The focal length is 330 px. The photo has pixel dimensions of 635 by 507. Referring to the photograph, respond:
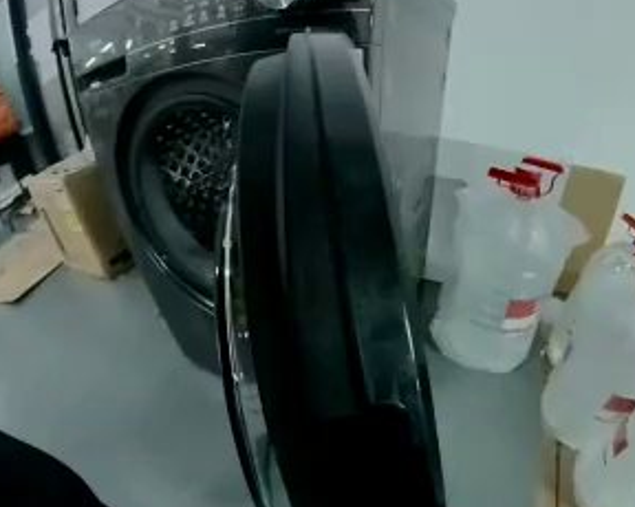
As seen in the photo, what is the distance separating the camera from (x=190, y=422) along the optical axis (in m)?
0.782

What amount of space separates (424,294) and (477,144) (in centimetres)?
52.7

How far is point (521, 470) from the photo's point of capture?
0.516 metres

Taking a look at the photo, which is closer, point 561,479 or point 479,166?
point 561,479

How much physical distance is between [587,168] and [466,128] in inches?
15.96

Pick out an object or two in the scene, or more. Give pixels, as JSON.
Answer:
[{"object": "open washing machine door", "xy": [329, 300]}]

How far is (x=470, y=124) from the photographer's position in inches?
39.86

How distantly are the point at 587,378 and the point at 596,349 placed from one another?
0.074m

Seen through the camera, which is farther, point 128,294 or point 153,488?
point 128,294

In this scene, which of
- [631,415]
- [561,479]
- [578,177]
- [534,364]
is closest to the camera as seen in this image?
[631,415]

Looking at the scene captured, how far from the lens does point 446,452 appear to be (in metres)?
0.591

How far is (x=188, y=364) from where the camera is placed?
0.948 m

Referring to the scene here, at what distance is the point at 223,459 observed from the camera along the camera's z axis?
0.686 m

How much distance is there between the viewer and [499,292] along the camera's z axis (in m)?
0.669

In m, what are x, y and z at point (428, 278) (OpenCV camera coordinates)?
(0.390, 0.079, 1.157)

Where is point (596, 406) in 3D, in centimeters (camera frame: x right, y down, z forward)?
(60.5, 30.8, 50.4)

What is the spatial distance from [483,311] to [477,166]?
1.552ft

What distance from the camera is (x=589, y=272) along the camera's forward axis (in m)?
0.676
